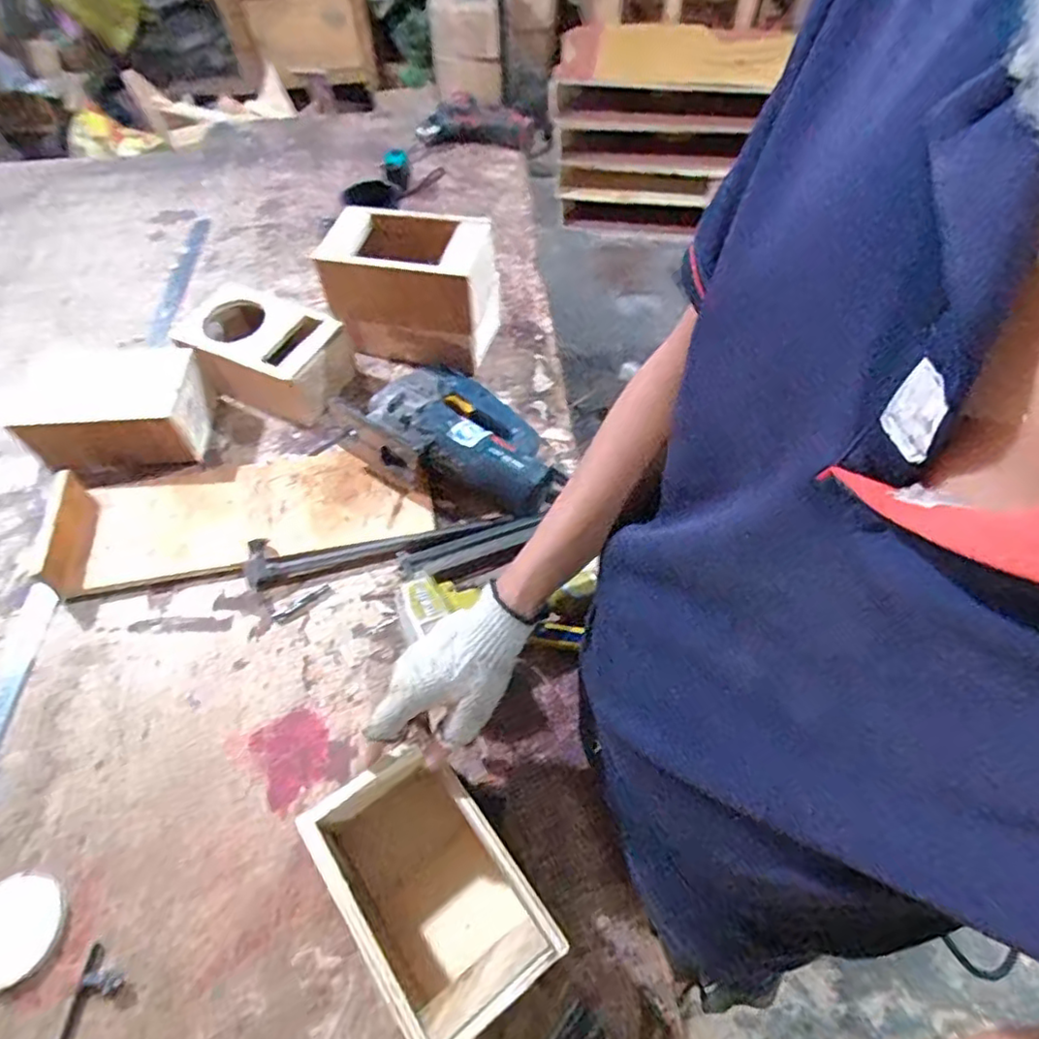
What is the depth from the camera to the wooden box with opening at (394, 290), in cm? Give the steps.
Edge pixels: (317, 275), (499, 275)
True size parallel to the image plane ~ 23.9 cm
Apparent size = 499 - 317 = 182 px
Focal length ~ 630 px
Distance = focal length * true size / apparent size = 630 * 23.9 / 182 = 82.7 cm
